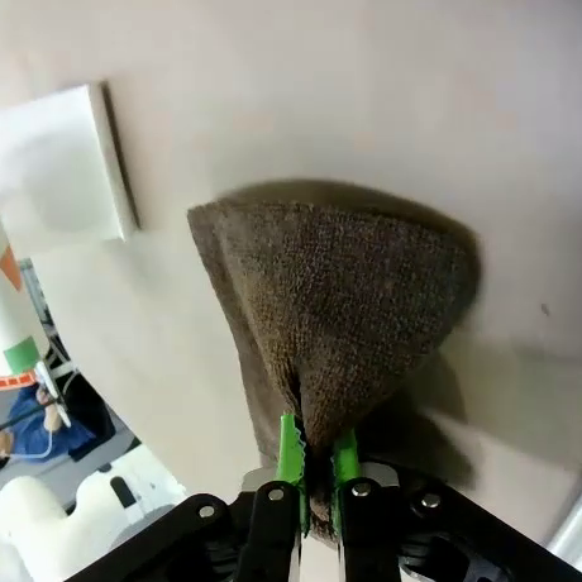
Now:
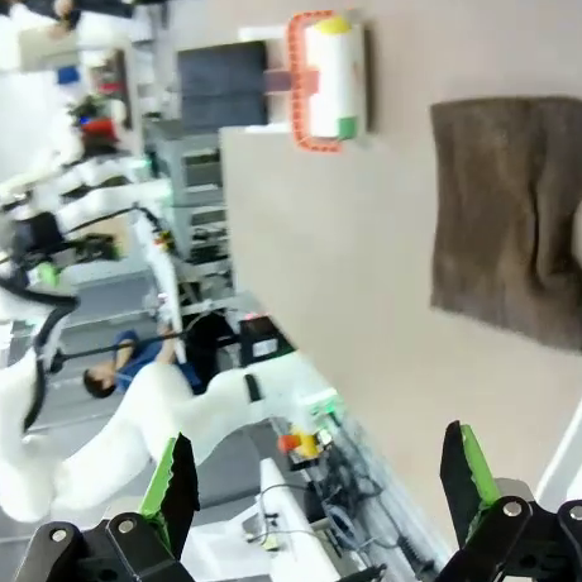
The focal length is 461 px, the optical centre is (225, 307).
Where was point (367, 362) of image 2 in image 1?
[216, 488]
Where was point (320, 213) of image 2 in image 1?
[116, 321]
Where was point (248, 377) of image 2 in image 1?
[114, 482]
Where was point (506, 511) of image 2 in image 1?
on the gripper
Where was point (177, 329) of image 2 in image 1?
[54, 394]
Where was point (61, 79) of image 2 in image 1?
out of view
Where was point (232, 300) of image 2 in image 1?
hidden
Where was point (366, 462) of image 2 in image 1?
hidden
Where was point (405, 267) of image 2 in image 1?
[219, 405]
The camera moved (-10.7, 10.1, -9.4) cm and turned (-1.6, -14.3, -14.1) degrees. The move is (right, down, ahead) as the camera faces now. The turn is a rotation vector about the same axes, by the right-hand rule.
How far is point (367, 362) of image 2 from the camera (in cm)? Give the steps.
Same point in image 1: (216, 488)
Lens distortion: too large to triangulate
Depth by eye: about 50.5 cm
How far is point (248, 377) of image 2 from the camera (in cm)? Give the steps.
Same point in image 1: (114, 482)
Lens distortion: too large to triangulate
Depth by eye: about 83.6 cm
